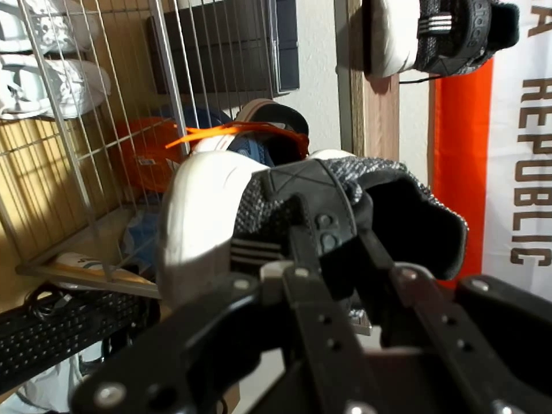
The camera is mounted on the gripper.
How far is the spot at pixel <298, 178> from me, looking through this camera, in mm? 169 mm.
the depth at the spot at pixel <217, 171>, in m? 0.177 m.
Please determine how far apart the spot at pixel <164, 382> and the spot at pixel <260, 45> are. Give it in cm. 93.5 cm.
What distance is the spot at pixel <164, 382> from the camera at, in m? 0.084 m.
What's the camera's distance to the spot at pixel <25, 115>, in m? 0.657 m.
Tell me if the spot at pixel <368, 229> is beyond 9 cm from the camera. Yes.
